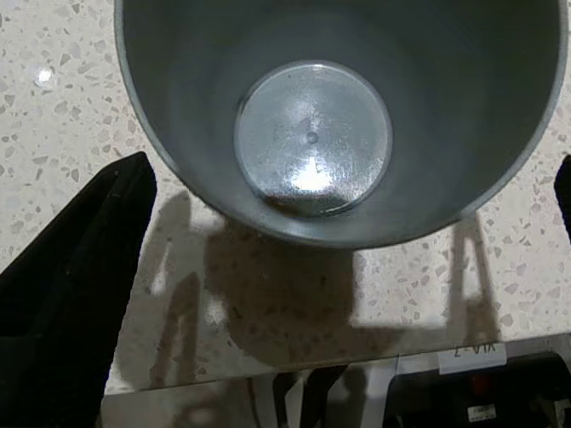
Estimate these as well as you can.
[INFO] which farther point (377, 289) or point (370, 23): point (377, 289)
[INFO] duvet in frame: no
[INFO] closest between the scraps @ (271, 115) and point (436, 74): not in this picture
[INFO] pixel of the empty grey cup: (337, 61)
